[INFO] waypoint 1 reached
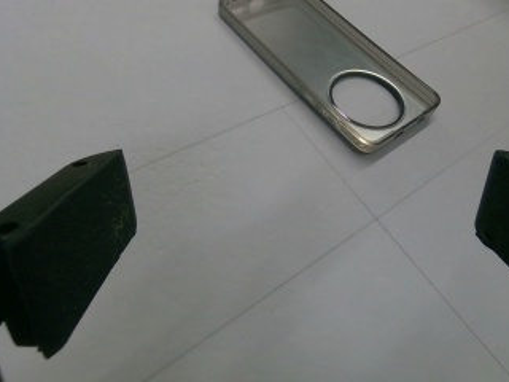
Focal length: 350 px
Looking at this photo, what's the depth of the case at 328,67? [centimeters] 24.8 centimetres.
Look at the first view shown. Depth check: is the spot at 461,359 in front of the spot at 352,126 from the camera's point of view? yep
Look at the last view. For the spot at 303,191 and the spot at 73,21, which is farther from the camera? That would be the spot at 73,21.
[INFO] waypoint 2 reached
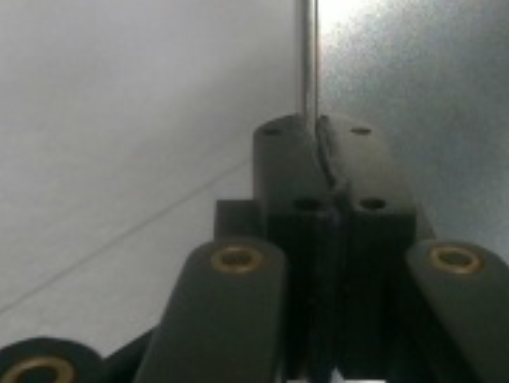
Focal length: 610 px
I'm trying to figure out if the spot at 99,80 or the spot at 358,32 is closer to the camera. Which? It's the spot at 358,32.
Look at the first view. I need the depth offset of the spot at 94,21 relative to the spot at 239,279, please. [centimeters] The spot at 94,21 is farther by 7.5 centimetres.
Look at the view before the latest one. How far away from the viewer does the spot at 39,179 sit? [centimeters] The spot at 39,179 sits about 18.2 centimetres away.
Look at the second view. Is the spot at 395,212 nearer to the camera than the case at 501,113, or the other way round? The spot at 395,212, it seems.
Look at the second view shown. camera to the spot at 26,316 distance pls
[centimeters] Depth: 14.7 centimetres.
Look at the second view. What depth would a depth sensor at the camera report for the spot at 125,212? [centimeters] Somewhere near 16.3 centimetres.
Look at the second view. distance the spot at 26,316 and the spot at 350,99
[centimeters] Estimated: 9.3 centimetres.
